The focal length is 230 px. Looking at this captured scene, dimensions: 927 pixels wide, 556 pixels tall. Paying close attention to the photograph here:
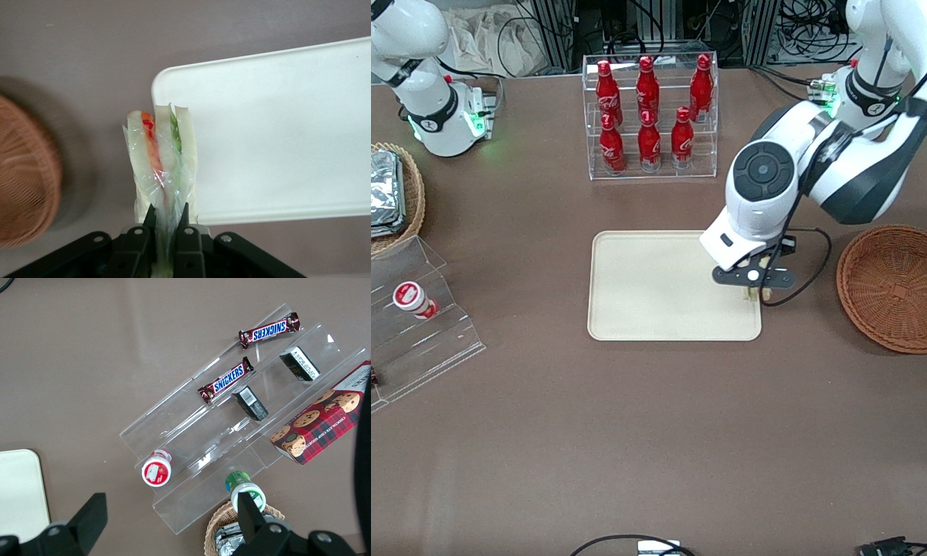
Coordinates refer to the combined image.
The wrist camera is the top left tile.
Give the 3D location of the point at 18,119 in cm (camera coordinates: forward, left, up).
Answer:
(31.3, 23.7, 3.2)

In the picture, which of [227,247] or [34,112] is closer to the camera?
[227,247]

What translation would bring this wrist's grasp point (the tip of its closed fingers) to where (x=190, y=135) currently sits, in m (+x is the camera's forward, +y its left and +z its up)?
(0.012, -0.015, 0.058)

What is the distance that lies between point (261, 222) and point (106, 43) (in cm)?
38.0

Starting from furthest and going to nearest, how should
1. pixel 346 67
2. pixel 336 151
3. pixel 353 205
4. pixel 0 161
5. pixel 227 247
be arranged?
pixel 0 161 → pixel 353 205 → pixel 336 151 → pixel 346 67 → pixel 227 247

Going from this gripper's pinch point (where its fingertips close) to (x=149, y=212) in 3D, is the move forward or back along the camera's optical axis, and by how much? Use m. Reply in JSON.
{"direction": "back", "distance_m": 0.024}

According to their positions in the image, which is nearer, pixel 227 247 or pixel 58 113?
pixel 227 247

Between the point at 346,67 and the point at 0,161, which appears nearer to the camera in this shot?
the point at 346,67

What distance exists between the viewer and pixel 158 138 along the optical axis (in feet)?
0.558

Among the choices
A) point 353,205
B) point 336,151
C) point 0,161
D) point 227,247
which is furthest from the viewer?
point 0,161

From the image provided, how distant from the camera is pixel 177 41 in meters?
0.316

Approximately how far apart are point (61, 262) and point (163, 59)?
0.946 ft

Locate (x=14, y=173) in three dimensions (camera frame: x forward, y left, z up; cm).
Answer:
(39.0, 30.1, -5.5)

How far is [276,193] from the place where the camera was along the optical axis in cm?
36.6

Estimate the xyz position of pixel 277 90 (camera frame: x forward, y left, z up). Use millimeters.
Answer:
(320, -130, 73)

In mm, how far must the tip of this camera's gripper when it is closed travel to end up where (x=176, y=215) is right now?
25

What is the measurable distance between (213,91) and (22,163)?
1.126 ft

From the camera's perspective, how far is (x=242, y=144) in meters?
0.347

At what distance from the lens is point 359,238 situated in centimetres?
38.0

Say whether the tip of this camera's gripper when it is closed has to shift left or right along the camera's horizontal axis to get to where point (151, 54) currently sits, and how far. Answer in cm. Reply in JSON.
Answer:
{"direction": "left", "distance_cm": 3.9}

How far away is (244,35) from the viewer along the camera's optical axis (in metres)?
0.305

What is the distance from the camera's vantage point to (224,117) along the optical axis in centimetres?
33.8

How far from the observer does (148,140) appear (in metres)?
0.170

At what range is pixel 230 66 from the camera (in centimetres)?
31.6

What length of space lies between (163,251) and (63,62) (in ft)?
1.080

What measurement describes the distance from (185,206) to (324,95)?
0.280 metres

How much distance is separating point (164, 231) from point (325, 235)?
371mm
